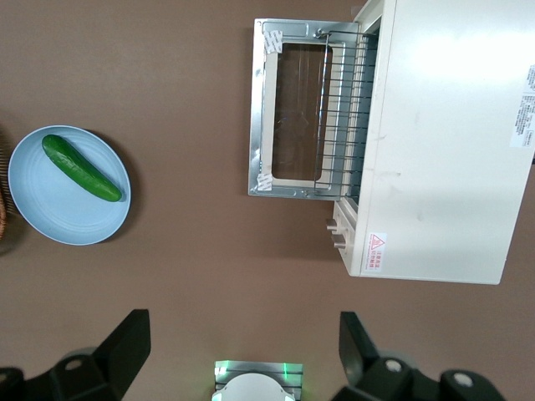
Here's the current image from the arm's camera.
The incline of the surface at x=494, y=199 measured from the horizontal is 1 degree.
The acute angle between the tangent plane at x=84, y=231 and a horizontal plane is 26 degrees.
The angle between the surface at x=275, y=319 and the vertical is 90 degrees.
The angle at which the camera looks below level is 75 degrees.
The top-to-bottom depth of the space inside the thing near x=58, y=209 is 2.0 centimeters.
